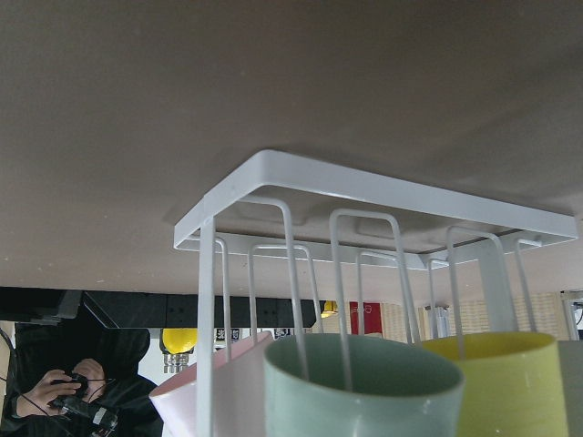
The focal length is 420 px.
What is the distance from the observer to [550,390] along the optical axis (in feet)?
0.573

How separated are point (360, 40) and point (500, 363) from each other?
139 mm

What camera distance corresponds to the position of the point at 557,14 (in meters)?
0.100

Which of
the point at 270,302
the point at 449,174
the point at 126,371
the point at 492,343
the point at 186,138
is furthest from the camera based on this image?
the point at 126,371

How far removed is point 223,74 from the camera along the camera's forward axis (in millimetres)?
119

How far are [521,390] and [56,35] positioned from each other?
0.200 metres

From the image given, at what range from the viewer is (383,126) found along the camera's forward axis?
150 millimetres

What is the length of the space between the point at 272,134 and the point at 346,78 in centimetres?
4.0

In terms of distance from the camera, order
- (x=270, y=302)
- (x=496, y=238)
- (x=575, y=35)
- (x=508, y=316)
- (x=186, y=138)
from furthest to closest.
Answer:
(x=270, y=302) → (x=508, y=316) → (x=496, y=238) → (x=186, y=138) → (x=575, y=35)

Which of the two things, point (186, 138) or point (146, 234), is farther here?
point (146, 234)

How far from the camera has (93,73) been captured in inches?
4.63

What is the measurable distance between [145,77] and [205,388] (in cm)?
13.4

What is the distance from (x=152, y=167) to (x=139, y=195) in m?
0.037

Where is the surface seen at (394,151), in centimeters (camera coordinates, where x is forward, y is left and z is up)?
(17.1, -4.2, 2.8)

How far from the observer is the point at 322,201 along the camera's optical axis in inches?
9.11

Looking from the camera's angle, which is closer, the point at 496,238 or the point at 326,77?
the point at 326,77

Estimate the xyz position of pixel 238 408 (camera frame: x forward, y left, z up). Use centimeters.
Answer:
(21.2, 2.7, -9.4)

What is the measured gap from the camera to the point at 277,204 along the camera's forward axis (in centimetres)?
19.1

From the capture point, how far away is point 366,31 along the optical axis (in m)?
0.104

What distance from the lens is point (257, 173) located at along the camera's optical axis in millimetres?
165

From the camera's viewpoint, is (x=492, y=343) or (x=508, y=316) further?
(x=508, y=316)

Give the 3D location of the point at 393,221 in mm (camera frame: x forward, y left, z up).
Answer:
(225, -54, 0)

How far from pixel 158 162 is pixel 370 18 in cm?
10.8
